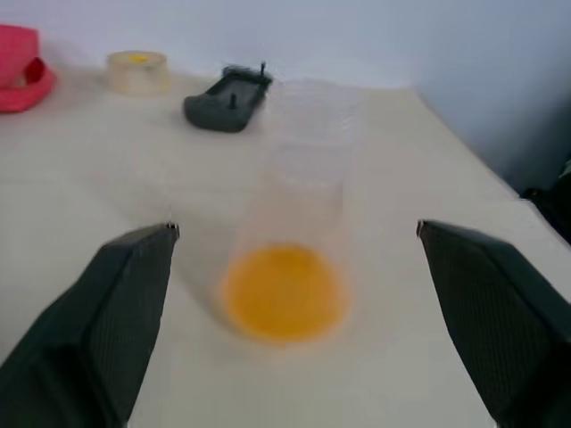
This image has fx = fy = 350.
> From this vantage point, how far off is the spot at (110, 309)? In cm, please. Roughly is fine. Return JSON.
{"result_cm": 6}
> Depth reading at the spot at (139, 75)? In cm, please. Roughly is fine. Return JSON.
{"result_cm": 60}
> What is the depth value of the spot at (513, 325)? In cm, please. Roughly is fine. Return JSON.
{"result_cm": 6}
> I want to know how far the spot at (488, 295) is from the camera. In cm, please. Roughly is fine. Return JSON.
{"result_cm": 7}
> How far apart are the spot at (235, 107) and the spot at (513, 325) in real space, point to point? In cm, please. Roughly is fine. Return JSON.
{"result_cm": 50}
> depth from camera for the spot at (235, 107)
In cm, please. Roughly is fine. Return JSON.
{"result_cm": 52}
